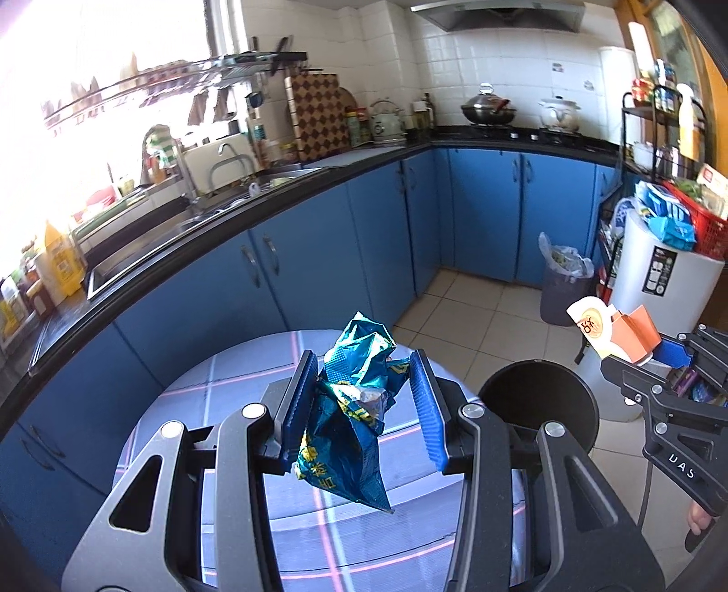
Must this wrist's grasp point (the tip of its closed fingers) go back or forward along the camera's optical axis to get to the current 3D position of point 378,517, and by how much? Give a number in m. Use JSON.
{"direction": "forward", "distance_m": 0.090}

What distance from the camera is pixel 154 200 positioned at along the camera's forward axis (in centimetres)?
78.3

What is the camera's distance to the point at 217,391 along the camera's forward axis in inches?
15.46

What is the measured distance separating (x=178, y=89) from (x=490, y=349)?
155.8cm

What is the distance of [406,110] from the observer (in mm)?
1448

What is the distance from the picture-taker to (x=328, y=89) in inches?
42.45

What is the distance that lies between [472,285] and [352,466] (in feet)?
5.075

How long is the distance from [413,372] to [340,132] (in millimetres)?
1406

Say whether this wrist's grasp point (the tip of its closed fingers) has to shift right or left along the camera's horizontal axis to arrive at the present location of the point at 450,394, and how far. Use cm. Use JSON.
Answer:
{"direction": "right", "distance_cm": 3.0}

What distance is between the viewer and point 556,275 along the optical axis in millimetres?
1005

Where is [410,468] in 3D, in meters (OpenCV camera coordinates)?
(0.053, 0.192, 0.263)

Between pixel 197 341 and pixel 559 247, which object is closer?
pixel 197 341

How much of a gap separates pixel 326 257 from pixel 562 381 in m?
0.698

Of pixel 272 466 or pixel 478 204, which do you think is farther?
pixel 478 204

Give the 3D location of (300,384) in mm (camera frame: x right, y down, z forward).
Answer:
(-21, 32, 93)

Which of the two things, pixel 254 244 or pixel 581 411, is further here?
pixel 254 244

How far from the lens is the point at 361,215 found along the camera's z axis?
0.930 metres

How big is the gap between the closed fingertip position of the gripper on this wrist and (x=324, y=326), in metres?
0.785

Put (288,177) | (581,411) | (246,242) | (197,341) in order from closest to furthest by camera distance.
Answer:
(581,411), (197,341), (246,242), (288,177)

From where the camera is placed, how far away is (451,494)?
226 millimetres

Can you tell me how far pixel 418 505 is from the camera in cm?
22.5

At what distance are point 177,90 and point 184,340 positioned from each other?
0.791 metres

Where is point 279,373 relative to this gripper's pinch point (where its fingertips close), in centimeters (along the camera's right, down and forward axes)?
(-13.0, 9.0, 28.1)

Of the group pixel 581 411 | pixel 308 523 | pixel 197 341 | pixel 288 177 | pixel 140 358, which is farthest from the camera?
pixel 288 177

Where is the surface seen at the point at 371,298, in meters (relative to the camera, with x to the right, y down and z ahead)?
(0.034, 0.021, 1.100)

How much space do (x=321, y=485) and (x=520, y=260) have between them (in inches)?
59.58

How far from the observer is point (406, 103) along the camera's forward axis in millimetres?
1424
